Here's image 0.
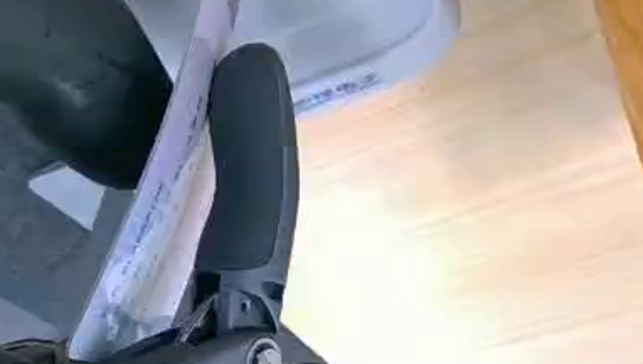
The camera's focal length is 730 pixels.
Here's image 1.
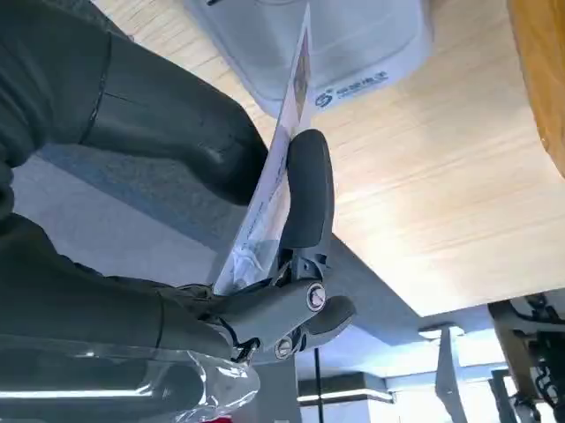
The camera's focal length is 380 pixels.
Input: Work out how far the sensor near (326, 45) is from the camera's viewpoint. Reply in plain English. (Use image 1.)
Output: It's 6.4 inches away.
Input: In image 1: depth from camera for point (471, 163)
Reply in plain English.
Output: The camera is 11.1 inches from point (471, 163).
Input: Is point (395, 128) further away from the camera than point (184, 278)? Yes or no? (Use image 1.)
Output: No
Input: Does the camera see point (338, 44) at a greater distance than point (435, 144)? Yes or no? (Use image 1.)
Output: No
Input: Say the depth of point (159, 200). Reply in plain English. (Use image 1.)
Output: I'd say 60.9 inches.
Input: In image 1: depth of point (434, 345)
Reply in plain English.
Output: Depth: 151.7 inches.
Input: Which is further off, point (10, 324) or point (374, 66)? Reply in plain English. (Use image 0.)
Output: It would be point (10, 324).
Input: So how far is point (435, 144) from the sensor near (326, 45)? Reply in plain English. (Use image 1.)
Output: Looks like 5.3 inches.
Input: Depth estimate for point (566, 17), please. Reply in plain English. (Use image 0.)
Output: It's roughly 9.4 inches from the lens.
